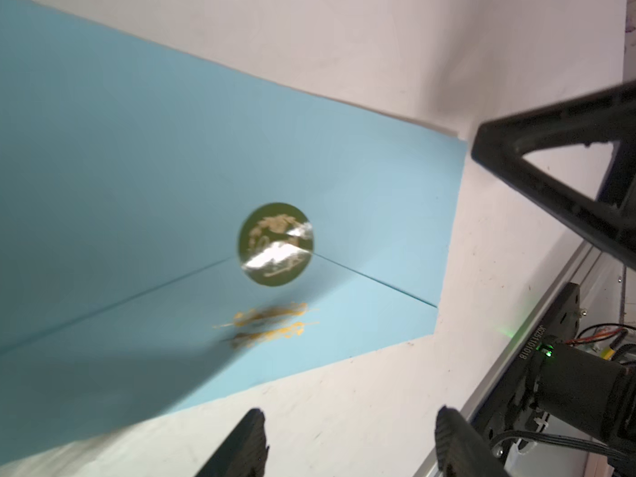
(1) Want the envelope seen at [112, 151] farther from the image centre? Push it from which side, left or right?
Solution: right
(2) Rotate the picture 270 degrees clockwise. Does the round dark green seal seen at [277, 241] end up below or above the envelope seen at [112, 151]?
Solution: above
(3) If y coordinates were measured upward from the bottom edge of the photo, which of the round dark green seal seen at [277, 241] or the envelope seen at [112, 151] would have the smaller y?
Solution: the round dark green seal
